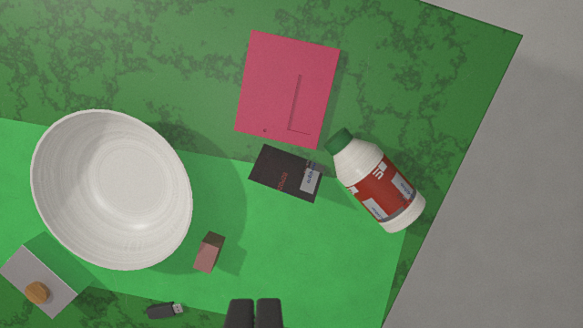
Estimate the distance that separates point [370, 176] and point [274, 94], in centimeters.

13 cm.

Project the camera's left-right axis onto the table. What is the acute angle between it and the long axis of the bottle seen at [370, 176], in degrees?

47°.

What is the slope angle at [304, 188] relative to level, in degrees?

57°.

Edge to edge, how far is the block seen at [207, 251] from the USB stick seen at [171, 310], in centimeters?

8 cm.

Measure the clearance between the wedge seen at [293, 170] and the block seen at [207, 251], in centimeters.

10 cm.

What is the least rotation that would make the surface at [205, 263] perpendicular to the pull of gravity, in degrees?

0°.

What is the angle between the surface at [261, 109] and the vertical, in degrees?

90°.

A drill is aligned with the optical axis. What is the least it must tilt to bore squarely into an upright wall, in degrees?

73°.

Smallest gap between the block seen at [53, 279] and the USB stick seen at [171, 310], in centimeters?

8 cm.

